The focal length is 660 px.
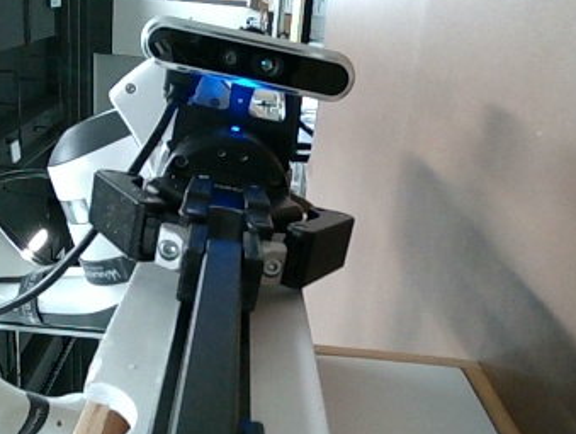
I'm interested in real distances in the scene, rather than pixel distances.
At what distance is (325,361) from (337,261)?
3.65 inches

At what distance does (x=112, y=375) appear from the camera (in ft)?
0.693

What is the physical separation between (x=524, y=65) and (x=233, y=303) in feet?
0.824

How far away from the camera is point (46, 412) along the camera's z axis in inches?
31.99

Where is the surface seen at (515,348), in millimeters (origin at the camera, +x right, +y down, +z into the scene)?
(119, 69, 350)

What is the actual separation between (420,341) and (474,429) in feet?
0.629

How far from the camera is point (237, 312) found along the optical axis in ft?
0.618

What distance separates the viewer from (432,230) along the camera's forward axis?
512mm

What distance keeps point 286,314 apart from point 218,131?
0.347 ft

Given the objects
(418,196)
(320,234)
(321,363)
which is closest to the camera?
(320,234)

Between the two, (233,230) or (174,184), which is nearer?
(233,230)

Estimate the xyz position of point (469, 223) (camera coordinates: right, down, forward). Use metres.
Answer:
(0.118, 0.005, 0.433)

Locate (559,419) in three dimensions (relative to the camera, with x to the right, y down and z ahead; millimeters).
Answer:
(122, 91, 298)

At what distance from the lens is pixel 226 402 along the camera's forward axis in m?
0.149

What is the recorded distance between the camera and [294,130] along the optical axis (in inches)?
13.13

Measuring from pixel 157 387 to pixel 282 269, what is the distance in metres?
0.092

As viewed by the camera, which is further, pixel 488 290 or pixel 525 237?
pixel 488 290

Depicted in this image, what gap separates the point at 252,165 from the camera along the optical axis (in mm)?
316

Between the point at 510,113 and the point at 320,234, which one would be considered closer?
the point at 320,234

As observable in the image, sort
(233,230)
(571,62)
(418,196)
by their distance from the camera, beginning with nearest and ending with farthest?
(233,230) < (571,62) < (418,196)

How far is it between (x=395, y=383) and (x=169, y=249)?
0.166 m

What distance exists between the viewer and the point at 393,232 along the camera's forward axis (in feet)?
2.088

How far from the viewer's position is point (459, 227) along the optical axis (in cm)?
45.1
